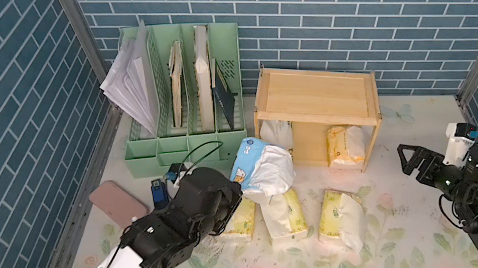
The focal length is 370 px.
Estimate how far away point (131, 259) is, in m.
0.50
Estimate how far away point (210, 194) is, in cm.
55.8
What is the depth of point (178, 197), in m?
0.56
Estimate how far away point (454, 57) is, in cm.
115.8
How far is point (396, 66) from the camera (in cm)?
118.8
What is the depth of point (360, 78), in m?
0.99
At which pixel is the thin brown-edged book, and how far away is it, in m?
(176, 56), 1.031 m
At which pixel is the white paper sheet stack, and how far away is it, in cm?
(132, 81), 90.3 cm
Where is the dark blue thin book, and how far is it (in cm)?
(225, 100), 104.4 cm
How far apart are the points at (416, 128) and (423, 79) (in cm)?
18.2
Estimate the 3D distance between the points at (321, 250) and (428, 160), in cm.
34.9
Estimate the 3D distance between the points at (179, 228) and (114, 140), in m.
0.67
